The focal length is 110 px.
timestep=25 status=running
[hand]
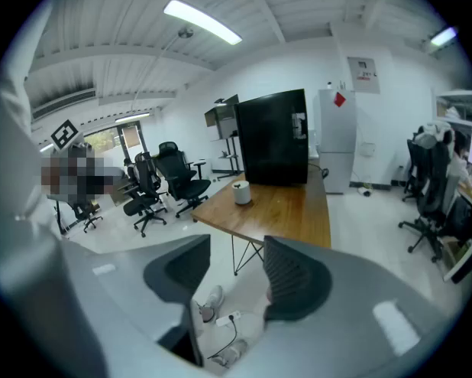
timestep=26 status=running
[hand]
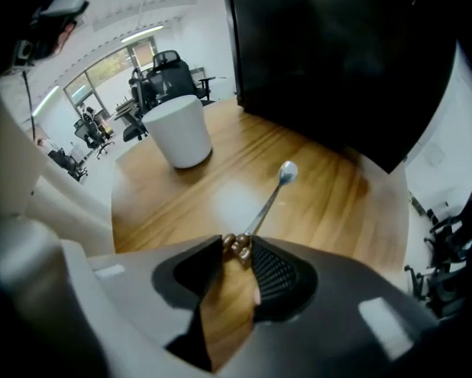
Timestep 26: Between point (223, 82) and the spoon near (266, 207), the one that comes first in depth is the spoon near (266, 207).
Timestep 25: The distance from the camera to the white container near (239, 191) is 52 cm.
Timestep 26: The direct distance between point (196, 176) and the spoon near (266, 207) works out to 11 cm.
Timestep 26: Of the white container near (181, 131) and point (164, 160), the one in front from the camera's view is the white container near (181, 131).
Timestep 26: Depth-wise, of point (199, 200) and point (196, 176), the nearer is point (199, 200).
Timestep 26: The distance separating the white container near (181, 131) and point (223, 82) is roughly 283 cm.
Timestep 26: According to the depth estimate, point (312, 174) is 15 cm from the camera.
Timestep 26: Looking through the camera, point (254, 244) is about 11 cm away.
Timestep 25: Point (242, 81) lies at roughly 179 cm from the camera.
